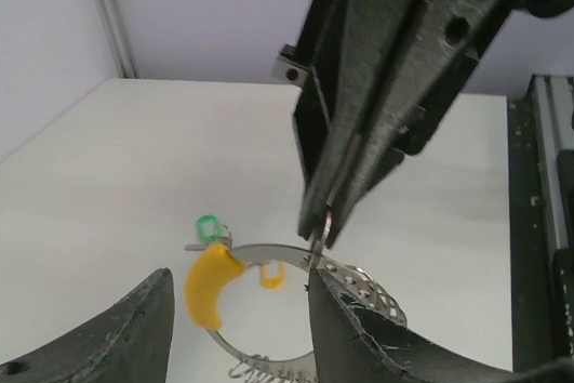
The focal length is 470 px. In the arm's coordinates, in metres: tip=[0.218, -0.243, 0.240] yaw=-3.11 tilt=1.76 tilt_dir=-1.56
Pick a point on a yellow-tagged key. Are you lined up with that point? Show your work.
Yellow-tagged key: at (215, 269)
Going straight down, the gripper lands: below the picture
Gap right in the picture ≈ -0.015 m
Gap up in the picture ≈ 0.034 m
Picture right, in the arm's axes = (cos(yaw), sin(yaw)) = (cos(-3.11), sin(-3.11)) = (-1.000, -0.032)
Picture up, in the arm's axes = (-sin(yaw), cos(yaw)) = (0.032, -1.000)
Move = gap right × picture right + gap up × picture up = -0.015 × (-1.000, -0.032) + 0.034 × (0.032, -1.000) = (0.016, -0.034) m
Goal = tip + move = (0.218, -0.243) + (0.016, -0.034) = (0.234, -0.277) m
Distance to move = √(0.016² + (-0.034)²) = 0.038 m
Lined up (within 0.02 m)? 0.038 ≥ 0.02, so no
